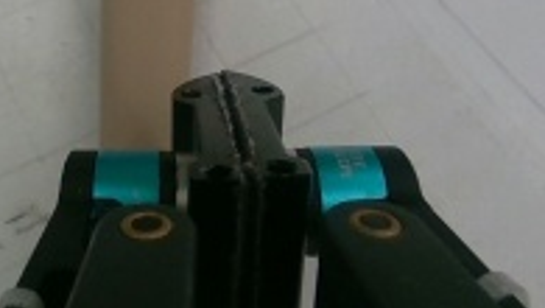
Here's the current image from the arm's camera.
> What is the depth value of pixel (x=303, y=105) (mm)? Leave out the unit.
143
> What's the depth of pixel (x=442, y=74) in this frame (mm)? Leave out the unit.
151
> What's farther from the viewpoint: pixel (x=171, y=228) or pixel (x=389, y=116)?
pixel (x=389, y=116)
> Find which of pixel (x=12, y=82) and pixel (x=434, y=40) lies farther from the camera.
pixel (x=434, y=40)
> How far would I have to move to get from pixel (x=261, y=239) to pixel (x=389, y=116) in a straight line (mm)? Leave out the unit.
75
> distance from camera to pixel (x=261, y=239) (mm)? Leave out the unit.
79
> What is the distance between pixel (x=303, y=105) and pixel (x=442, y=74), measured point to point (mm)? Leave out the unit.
34
